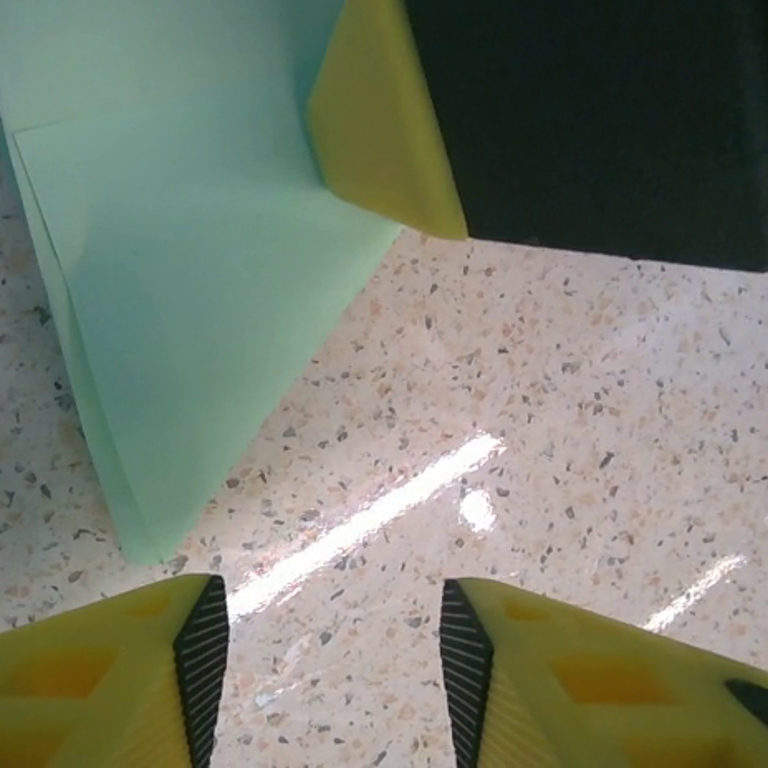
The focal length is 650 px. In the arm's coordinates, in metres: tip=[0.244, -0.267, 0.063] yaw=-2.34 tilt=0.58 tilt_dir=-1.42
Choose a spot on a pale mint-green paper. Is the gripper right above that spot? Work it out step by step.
Pale mint-green paper: at (202, 262)
Spot straight below the gripper: (249, 519)
Error right in the image ≈ -0.010 m
Error up in the image ≈ 0.055 m
Image right, in the arm's axes = (cos(yaw), sin(yaw)) = (cos(-2.34), sin(-2.34)) = (-0.696, -0.718)
Image up, in the arm's axes = (-sin(yaw), cos(yaw)) = (0.718, -0.696)
Move = error right * image right + error up * image up = -0.010 * (-0.696, -0.718) + 0.055 * (0.718, -0.696) = (0.046, -0.031) m
Target = tip + move = (0.244, -0.267) + (0.046, -0.031) = (0.290, -0.298) m
Distance to move = sqrt(0.046^2 + (-0.031)^2) = 0.055 m
Lined up (within 0.02 m)? 0.055 >= 0.02, so no
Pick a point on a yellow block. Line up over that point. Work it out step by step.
Yellow block: at (376, 131)
Spot straight below the gripper: (249, 519)
Error right in the image ≈ 0.005 m
Error up in the image ≈ 0.068 m
Image right, in the arm's axes = (cos(yaw), sin(yaw)) = (cos(-2.34), sin(-2.34)) = (-0.696, -0.718)
Image up, in the arm's axes = (-sin(yaw), cos(yaw)) = (0.718, -0.696)
Move = error right * image right + error up * image up = 0.005 * (-0.696, -0.718) + 0.068 * (0.718, -0.696) = (0.045, -0.051) m
Target = tip + move = (0.244, -0.267) + (0.045, -0.051) = (0.289, -0.318) m
Distance to move = sqrt(0.045^2 + (-0.051)^2) = 0.068 m
Already lined up (within 0.02 m)? 0.068 >= 0.02, so no
